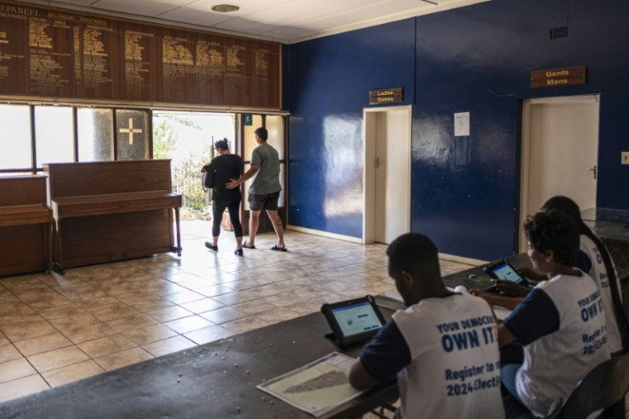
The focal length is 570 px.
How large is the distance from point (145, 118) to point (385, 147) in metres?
3.21

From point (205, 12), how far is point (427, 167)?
11.0ft

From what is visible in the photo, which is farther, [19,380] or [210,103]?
[210,103]

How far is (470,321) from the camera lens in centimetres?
165

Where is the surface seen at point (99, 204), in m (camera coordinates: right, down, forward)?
(-2.34, -0.05, 6.21)

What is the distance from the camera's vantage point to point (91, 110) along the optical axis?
6961 mm

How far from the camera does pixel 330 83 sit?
8.21 metres

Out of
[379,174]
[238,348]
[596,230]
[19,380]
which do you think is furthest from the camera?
[379,174]

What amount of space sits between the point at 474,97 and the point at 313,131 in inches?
111

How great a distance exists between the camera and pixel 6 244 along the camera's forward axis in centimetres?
596

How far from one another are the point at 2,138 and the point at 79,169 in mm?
884

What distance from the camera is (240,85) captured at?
8281 mm

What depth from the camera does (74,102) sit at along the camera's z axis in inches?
266

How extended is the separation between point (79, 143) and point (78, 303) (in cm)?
253

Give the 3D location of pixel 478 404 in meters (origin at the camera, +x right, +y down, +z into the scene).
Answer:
(0.47, 0.56, 1.64)

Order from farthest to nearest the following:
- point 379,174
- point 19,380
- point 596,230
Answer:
point 379,174
point 596,230
point 19,380

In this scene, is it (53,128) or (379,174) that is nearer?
(53,128)

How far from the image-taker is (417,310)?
1630mm

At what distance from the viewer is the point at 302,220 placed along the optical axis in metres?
8.92

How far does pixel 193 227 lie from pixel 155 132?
196 cm

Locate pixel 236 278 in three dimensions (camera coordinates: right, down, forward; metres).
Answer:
(-0.82, 0.72, 5.97)

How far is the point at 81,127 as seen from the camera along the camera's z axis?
6.90m
